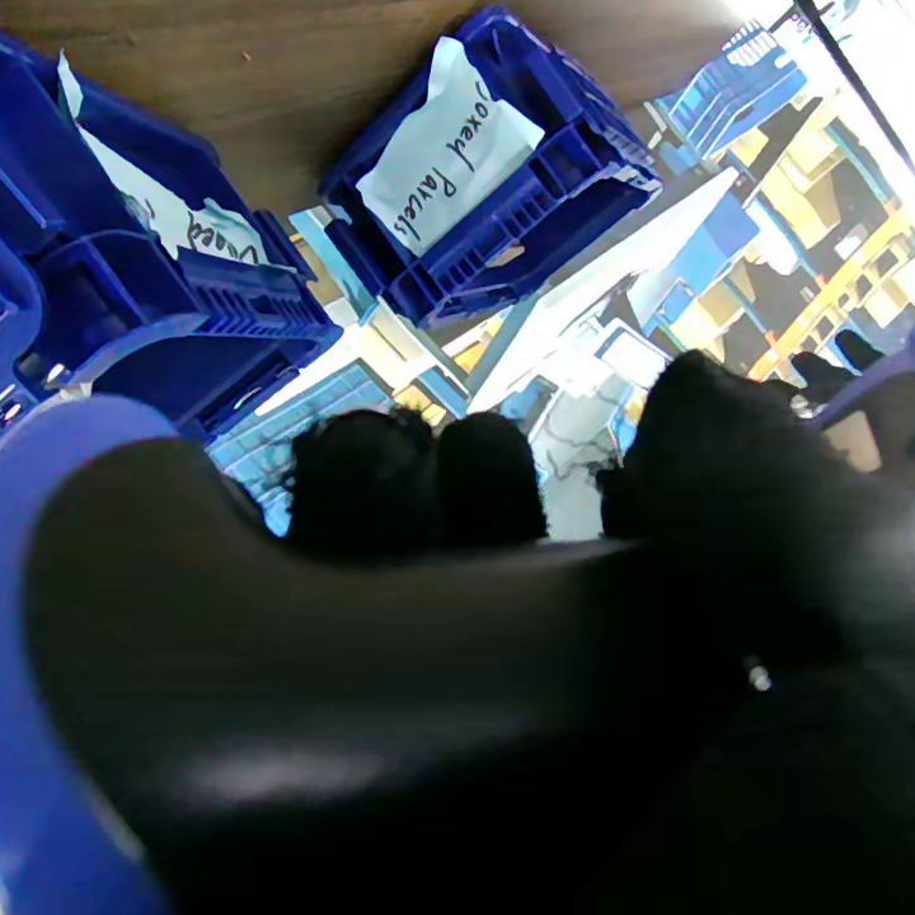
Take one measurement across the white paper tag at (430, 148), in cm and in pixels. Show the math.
Physical size ≈ 12.1 cm
Opposite edges: (369, 207), (491, 92)
Size in the image = √((491 − 369)² + (207 − 92)²) = 168 px
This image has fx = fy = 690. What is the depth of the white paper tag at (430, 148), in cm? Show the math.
Depth = focal length × physical size ÷ size in the image = 690 × 12.1 ÷ 168 = 49.7 cm
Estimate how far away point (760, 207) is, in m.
1.039
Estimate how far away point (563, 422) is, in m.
0.737
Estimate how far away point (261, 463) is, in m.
0.551
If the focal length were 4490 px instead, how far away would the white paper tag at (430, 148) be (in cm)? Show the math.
Depth = focal length × physical size ÷ size in the image = 4490 × 12.1 ÷ 168 = 323.4 cm
